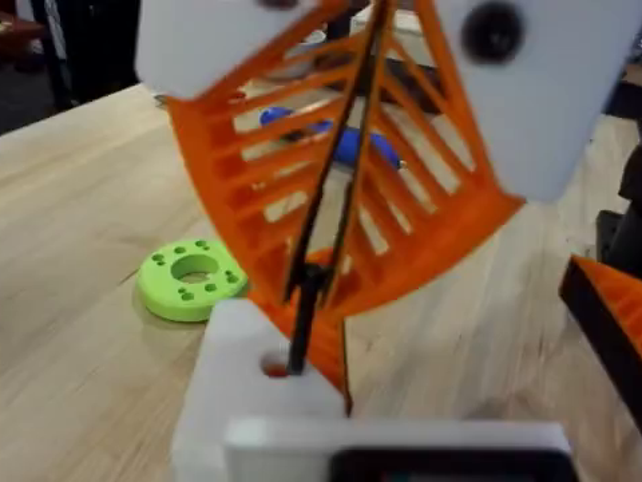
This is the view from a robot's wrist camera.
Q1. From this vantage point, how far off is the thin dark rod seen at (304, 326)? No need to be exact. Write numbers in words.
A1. fifteen centimetres

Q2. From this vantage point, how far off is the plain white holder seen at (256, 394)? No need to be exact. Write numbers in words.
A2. ten centimetres

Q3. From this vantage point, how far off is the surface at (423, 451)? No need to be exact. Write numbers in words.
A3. ten centimetres

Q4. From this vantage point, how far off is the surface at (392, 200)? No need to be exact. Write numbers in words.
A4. thirteen centimetres

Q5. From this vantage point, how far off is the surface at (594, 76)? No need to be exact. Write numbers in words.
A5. ten centimetres

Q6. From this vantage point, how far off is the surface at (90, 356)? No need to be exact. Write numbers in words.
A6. thirty-five centimetres

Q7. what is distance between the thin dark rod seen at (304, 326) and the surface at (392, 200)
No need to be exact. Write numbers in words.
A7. five centimetres

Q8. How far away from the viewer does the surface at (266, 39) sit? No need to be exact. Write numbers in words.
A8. eleven centimetres

